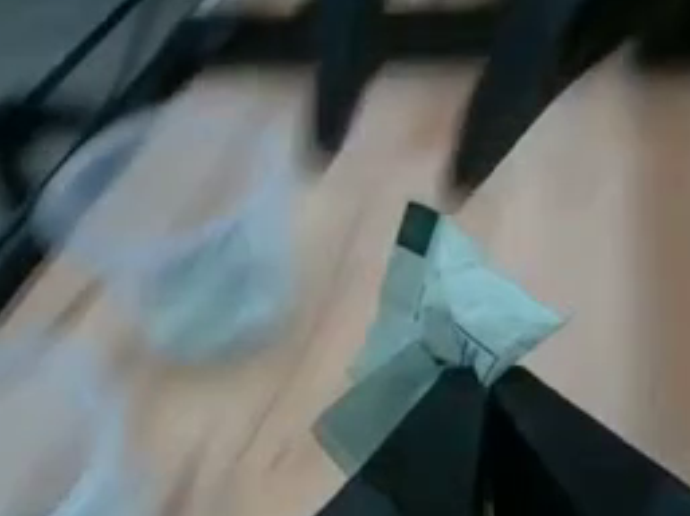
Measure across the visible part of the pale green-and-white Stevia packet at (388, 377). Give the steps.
Real size ≈ 3.1 cm
Edges: (327, 449), (486, 264)
Size in pixels = √((486 - 327)² + (449 - 264)²) = 244 px
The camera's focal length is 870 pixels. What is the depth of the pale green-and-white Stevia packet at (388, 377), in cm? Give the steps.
Depth = focal length × real size / size in pixels = 870 × 3.1 / 244 = 11.1 cm
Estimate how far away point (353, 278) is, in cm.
43.3
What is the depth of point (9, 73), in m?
2.756
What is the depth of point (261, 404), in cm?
37.5
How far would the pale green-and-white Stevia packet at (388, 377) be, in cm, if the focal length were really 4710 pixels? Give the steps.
Depth = focal length × real size / size in pixels = 4710 × 3.1 / 244 = 59.8 cm
